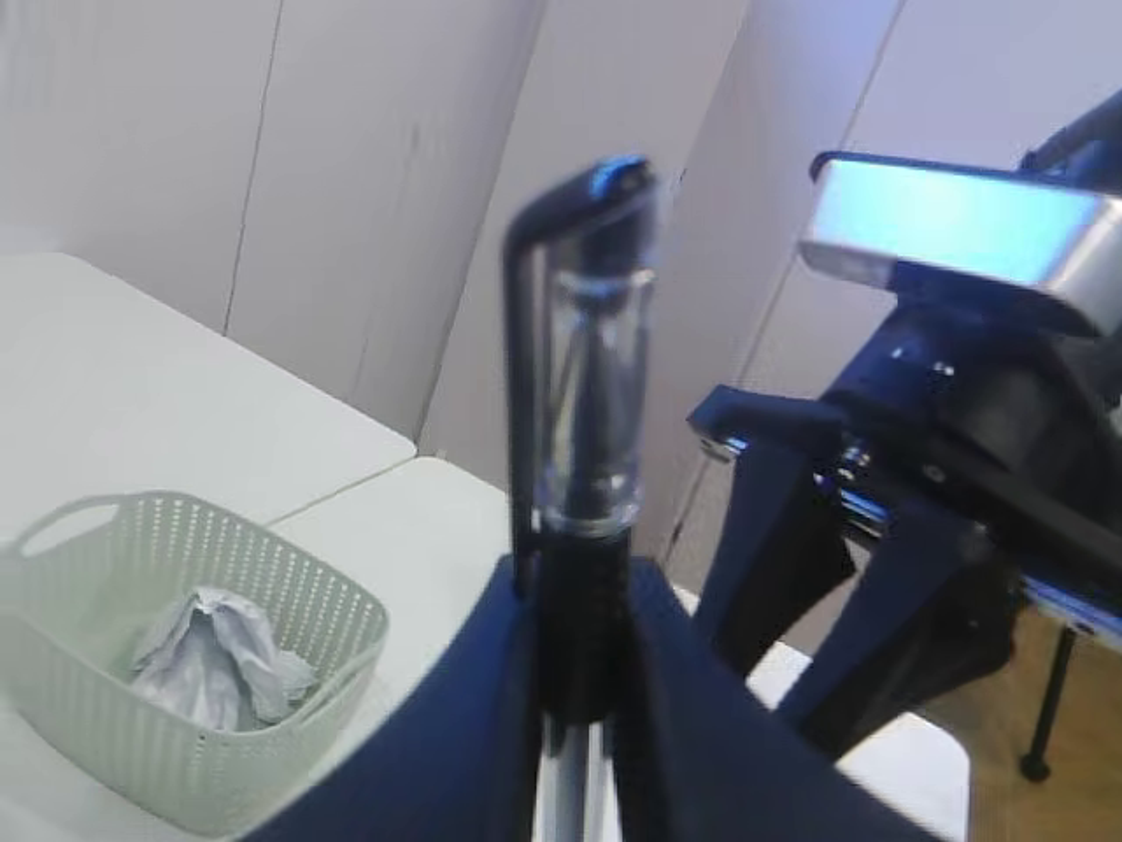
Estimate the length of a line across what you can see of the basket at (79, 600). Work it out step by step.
Actual size ≈ 17.5 cm
Edge pixels: (96, 776), (243, 519)
Size in the image = √((243 - 96)² + (776 - 519)²) = 296 px
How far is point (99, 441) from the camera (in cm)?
79.5
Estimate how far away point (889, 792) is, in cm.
67.6
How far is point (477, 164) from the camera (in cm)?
200.0
